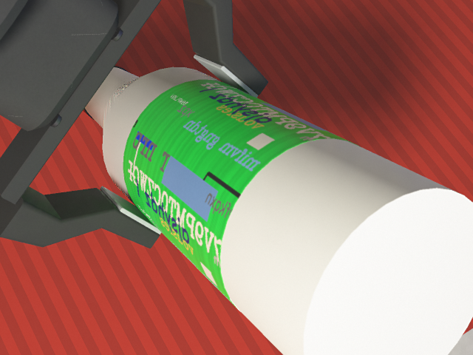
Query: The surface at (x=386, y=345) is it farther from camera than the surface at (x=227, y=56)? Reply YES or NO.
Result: NO
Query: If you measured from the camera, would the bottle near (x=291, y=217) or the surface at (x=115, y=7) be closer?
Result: the bottle near (x=291, y=217)
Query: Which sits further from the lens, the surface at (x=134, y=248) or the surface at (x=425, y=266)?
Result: the surface at (x=134, y=248)
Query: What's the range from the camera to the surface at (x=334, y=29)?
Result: roughly 44.5 cm
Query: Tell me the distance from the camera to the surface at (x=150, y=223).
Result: roughly 24.4 cm
